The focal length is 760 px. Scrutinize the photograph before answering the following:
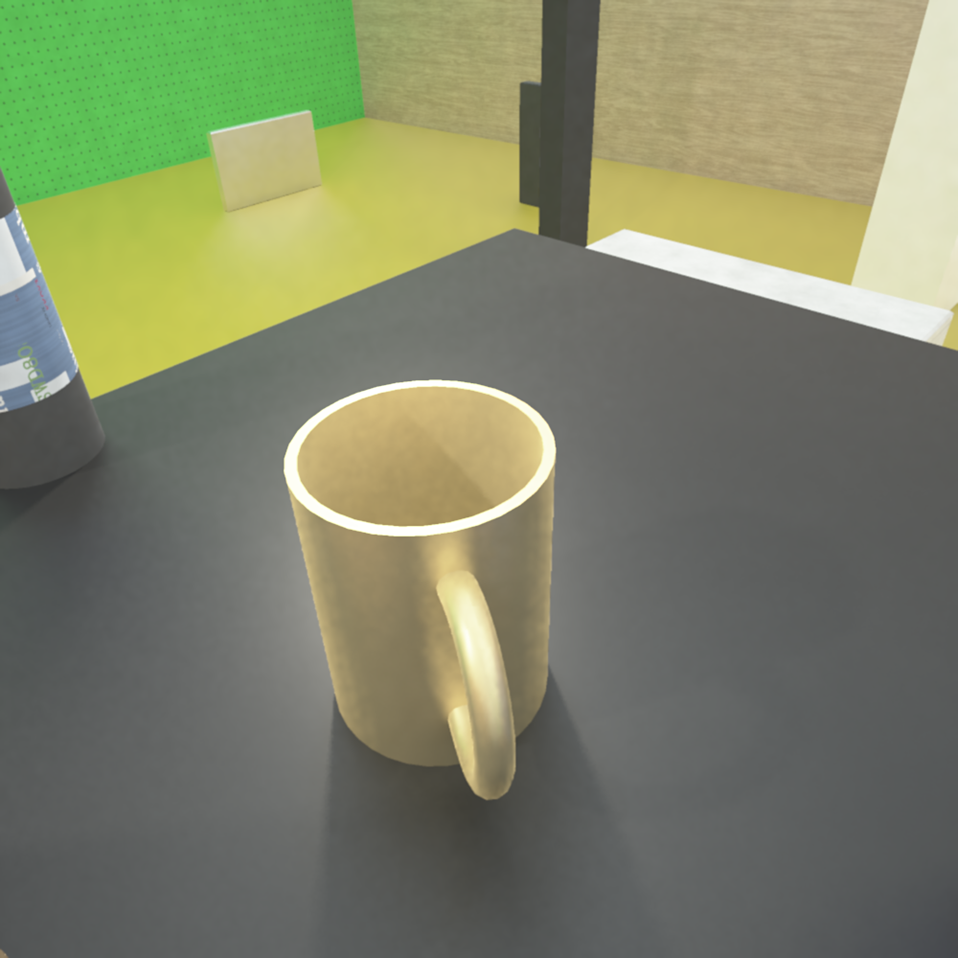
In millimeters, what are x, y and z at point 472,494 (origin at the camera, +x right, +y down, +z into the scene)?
(-2, 5, 254)

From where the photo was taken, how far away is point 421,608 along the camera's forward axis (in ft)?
0.63

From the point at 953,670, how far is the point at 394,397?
0.21m

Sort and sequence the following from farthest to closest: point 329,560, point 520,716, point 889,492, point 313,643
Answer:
1. point 889,492
2. point 313,643
3. point 520,716
4. point 329,560

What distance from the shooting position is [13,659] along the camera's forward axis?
271 mm

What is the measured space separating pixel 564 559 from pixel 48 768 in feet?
0.62

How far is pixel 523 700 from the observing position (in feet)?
0.76

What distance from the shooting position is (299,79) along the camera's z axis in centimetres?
402.0

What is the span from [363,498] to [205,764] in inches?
3.74

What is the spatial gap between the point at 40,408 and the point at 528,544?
0.843 feet

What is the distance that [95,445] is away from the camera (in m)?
0.37

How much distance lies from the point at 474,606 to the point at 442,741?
0.232 ft

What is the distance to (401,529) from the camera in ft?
0.59

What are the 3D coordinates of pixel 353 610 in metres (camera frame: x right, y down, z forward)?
(-0.032, 0.034, 0.198)

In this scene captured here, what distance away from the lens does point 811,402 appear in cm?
39.2

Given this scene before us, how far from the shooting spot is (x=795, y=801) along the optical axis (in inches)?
8.65

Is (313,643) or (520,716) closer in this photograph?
(520,716)

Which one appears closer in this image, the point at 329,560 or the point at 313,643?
the point at 329,560

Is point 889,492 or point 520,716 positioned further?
point 889,492

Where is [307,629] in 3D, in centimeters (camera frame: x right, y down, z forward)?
(-6.2, 5.5, 27.8)

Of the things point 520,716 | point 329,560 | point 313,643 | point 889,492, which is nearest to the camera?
point 329,560

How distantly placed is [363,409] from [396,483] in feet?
0.10

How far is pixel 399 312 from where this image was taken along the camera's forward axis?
0.49 meters
